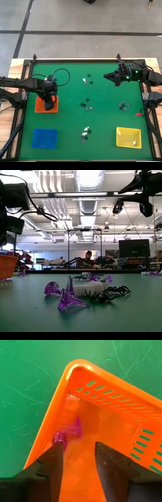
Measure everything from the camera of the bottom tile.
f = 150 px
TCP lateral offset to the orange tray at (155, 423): 6.9 centimetres right
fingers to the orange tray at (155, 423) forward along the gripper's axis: 2.5 centimetres
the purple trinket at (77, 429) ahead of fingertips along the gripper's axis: 3.7 centimetres
